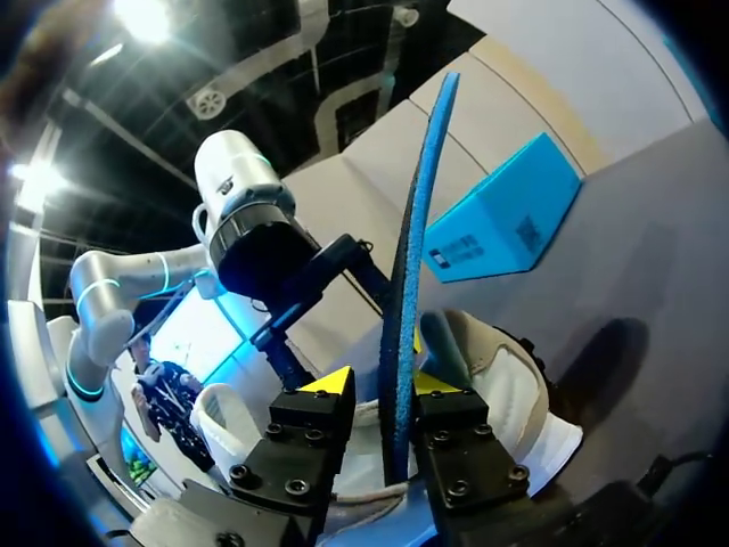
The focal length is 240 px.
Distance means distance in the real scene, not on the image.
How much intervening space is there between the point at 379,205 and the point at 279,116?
354.1 centimetres

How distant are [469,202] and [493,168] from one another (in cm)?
178.6

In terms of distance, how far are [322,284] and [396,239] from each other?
1.678m

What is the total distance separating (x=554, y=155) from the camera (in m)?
0.344

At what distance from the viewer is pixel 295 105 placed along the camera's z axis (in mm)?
3450

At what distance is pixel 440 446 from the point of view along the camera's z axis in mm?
62

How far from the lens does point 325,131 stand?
4.465 meters

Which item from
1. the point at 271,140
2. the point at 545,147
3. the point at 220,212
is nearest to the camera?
the point at 220,212

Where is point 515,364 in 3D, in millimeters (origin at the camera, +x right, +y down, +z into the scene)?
(60, 37, 90)

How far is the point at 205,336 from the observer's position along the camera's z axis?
5.176 ft

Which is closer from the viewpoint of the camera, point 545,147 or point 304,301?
point 304,301

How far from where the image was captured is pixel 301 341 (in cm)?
185.5

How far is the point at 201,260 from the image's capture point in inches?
20.13

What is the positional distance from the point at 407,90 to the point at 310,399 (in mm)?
5967

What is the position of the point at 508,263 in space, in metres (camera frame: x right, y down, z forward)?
(0.206, -0.027, 0.347)

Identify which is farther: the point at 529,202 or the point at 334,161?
the point at 334,161

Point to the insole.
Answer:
(401, 296)

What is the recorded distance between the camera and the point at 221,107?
8.256 ft
